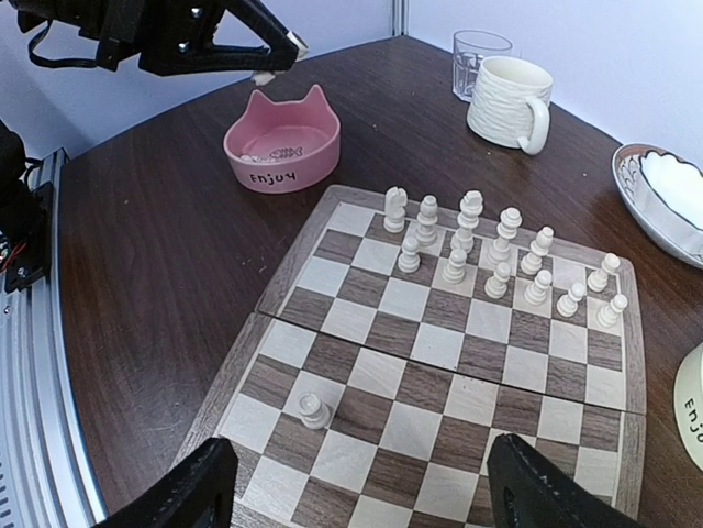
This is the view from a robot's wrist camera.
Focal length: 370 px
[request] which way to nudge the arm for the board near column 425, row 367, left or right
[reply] Right.
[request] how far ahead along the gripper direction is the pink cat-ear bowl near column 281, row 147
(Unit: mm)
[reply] 361 mm.
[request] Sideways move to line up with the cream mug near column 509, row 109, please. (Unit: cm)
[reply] Right 16.8 cm.
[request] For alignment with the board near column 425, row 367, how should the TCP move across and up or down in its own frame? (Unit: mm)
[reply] Right 41 mm; down 64 mm.
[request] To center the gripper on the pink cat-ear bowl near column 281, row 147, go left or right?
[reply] Left.
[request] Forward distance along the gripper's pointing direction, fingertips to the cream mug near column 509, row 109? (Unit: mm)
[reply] 348 mm.
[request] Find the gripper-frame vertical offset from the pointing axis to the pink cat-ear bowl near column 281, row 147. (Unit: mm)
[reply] Up 42 mm.
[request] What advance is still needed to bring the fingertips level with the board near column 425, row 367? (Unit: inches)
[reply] 4.6 in.
